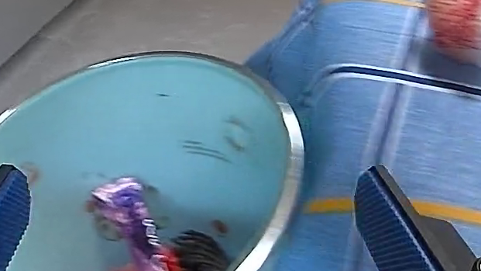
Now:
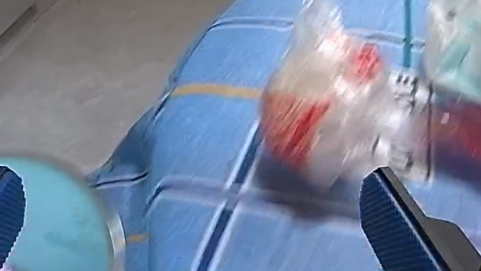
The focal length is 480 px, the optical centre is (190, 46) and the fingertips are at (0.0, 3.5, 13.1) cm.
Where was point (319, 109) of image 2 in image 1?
out of view
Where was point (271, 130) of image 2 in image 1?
[440, 14]
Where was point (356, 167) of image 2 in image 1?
out of view
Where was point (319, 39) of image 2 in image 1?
out of view
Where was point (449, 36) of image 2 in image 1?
out of view
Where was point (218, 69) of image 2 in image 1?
out of view
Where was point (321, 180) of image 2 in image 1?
out of view
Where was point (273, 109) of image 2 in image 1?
out of view
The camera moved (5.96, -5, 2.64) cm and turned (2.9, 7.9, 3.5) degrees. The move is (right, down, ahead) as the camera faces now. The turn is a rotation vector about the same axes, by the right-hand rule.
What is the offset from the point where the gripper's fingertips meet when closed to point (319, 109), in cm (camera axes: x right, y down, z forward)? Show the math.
Same point in image 1: out of view, so can't triangulate
Depth by eye: about 19.7 cm
Right of the camera: about 5.5 cm
Down from the camera: about 2.7 cm
From the fingertips = (right, down, depth) - fingertips = (5.5, 2.7, 19.7) - (0.0, 3.5, 13.1) = (5.5, -0.8, 6.6) cm
Between the fingers? no
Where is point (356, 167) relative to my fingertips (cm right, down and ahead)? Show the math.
Same point in image 1: out of view, so can't triangulate
Depth by eye: about 19.6 cm
Right of the camera: about 7.3 cm
Down from the camera: about 5.3 cm
From the fingertips = (right, down, depth) - fingertips = (7.3, 5.3, 19.6) - (0.0, 3.5, 13.1) = (7.3, 1.8, 6.5) cm
Between the fingers? no
